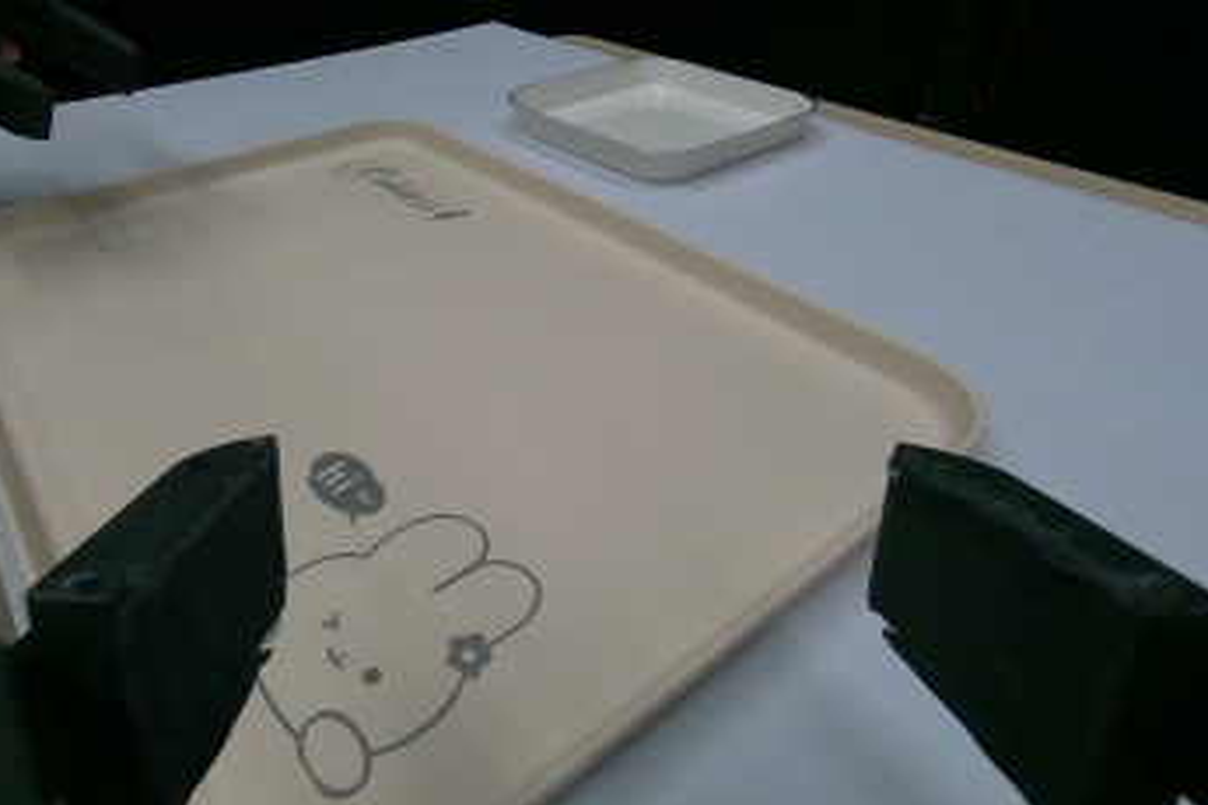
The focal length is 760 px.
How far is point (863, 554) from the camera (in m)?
0.210
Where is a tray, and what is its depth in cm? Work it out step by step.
Pixel: (660, 117)
Edges: (513, 91), (778, 144)
Apparent size = sqrt((778 - 513)^2 + (144 - 91)^2) = 270 px
Physical size: about 16.8 cm
Depth = focal length * physical size / apparent size = 760 * 16.8 / 270 = 47.3 cm
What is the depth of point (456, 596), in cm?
19.9
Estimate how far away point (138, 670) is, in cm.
6.3
